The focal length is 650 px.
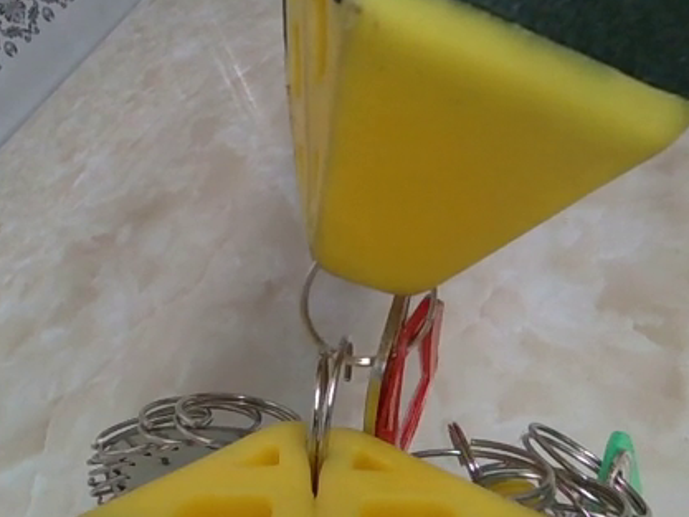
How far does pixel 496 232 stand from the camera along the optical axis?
0.071 meters

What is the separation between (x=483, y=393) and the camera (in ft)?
0.914

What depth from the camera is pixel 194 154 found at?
0.461 metres

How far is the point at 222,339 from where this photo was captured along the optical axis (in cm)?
34.0

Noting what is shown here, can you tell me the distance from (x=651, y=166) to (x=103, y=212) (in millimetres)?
344

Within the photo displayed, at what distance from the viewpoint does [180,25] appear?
614 millimetres

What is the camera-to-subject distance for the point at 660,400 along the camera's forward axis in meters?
0.256

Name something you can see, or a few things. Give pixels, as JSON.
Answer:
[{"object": "green tag", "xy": [617, 453]}]

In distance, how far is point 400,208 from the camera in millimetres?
70

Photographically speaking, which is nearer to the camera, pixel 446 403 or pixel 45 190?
pixel 446 403

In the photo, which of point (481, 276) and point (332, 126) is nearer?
point (332, 126)

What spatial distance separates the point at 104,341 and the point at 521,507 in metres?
0.333

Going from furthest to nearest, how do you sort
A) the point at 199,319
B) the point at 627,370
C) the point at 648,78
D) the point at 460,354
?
the point at 199,319 → the point at 460,354 → the point at 627,370 → the point at 648,78

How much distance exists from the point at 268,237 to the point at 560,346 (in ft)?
0.574

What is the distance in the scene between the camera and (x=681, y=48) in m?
0.058

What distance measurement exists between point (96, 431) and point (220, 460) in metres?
0.276

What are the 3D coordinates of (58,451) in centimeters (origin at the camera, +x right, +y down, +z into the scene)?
(-14.4, 9.7, 32.4)

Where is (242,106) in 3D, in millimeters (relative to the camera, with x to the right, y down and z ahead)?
(-77, -115, 483)
